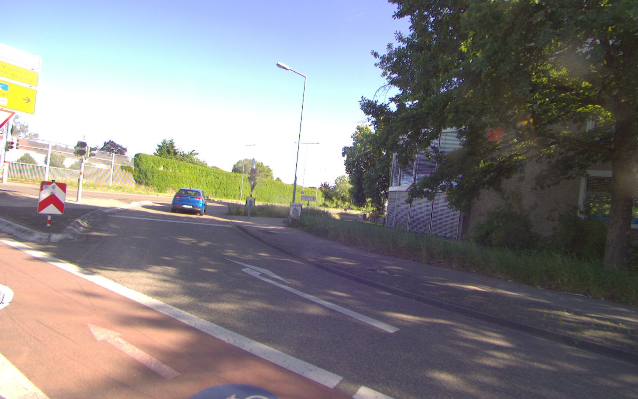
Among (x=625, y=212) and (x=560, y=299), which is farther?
(x=625, y=212)

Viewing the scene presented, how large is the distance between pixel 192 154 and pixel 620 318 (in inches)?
2654

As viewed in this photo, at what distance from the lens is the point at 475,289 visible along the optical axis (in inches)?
291

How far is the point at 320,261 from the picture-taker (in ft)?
29.2

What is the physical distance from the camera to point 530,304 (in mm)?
6546

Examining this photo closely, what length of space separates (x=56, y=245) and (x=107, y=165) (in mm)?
48524

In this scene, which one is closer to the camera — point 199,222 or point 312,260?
point 312,260

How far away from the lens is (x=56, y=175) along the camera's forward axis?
41682 millimetres

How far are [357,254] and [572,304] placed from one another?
5617 millimetres

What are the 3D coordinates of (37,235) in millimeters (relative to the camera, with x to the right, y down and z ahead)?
(-6412, 593, 7439)

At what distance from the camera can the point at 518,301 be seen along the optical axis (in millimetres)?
6754

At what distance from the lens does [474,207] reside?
17706mm

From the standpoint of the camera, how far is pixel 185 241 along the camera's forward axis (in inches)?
393

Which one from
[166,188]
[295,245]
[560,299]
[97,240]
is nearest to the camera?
[560,299]

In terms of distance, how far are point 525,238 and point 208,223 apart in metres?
13.5

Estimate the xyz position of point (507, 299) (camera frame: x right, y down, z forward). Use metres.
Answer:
(3.88, 1.81, 6.79)

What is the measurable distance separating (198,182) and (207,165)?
4.73m

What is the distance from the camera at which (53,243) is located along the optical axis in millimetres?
7411

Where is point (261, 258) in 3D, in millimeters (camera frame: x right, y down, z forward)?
(-1574, 1292, 8772)

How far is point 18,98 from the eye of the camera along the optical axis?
41.4 ft

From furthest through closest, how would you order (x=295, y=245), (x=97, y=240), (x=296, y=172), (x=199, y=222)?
1. (x=296, y=172)
2. (x=199, y=222)
3. (x=295, y=245)
4. (x=97, y=240)

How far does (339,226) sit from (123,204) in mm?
13784

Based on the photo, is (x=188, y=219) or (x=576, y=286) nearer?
(x=576, y=286)
